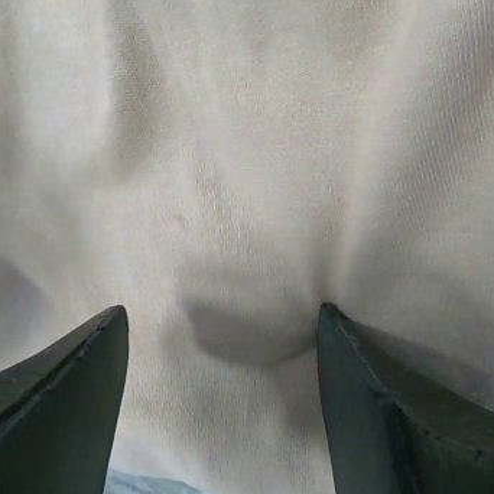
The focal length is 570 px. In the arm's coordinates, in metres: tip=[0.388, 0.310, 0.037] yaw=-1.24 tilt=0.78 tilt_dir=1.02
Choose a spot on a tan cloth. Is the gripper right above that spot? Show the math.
Tan cloth: pixel (215, 119)
Going straight down, the gripper lands at: (236, 310)
Offset right in the image ≈ -0.005 m
Offset up in the image ≈ 0.051 m
Image right, in the arm's axes = (cos(yaw), sin(yaw)) = (cos(-1.24), sin(-1.24)) = (0.325, -0.946)
Image up, in the arm's axes = (-sin(yaw), cos(yaw)) = (0.946, 0.325)
Move = offset right × image right + offset up × image up = -0.005 × (0.325, -0.946) + 0.051 × (0.946, 0.325) = (0.047, 0.021) m
Goal = tip + move = (0.388, 0.310) + (0.047, 0.021) = (0.435, 0.331) m
Distance to move = √(0.047² + 0.021²) = 0.051 m
Lined up (within 0.02 m)? 0.051 ≥ 0.02, so no
